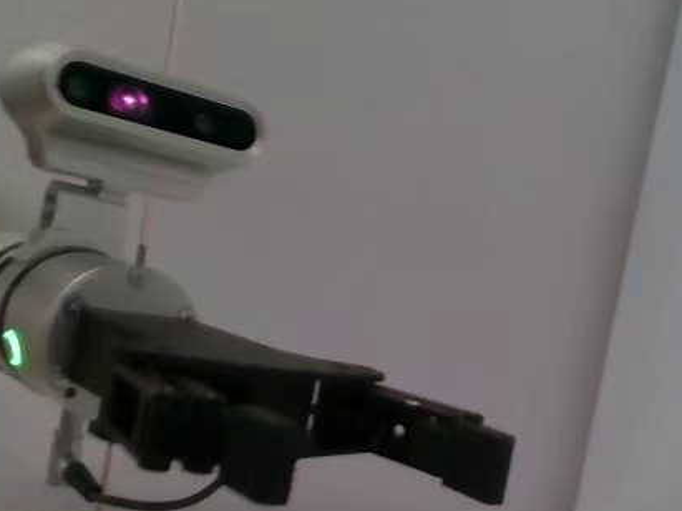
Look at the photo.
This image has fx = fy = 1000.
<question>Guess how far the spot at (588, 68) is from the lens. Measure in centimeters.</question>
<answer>74.6</answer>
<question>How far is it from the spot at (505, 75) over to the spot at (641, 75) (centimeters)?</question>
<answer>10.9</answer>
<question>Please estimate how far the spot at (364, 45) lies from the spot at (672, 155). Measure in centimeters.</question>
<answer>23.9</answer>
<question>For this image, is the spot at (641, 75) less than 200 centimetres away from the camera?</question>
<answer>Yes</answer>
